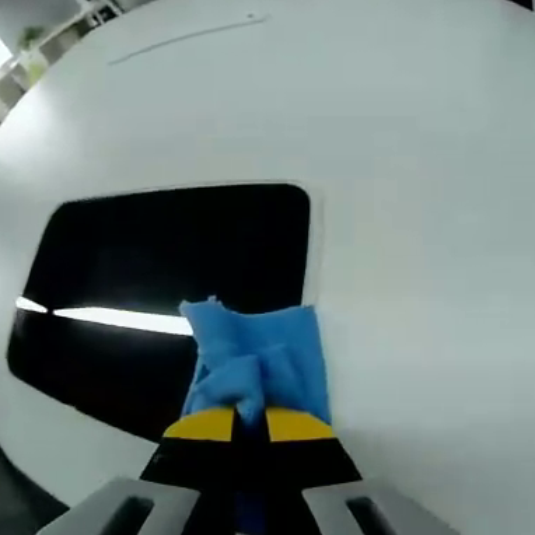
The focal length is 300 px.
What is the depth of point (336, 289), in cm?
14.7
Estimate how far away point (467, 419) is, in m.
0.100
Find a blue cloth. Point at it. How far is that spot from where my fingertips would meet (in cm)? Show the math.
Where the fingertips would meet: pixel (259, 395), depth ≈ 12.8 cm
Blue cloth: pixel (258, 360), depth ≈ 10.9 cm
Ahead = object depth - fingertip depth = 10.9 - 12.8 = -1.9 cm
Right of the fingertips ≈ -0.2 cm
Down from the fingertips ≈ -2.3 cm
Distance = √(ahead² + right² + down²) = √((-1.9)² + (-0.2)² + (-2.3)²) = 3.0 cm
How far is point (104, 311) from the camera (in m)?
0.177
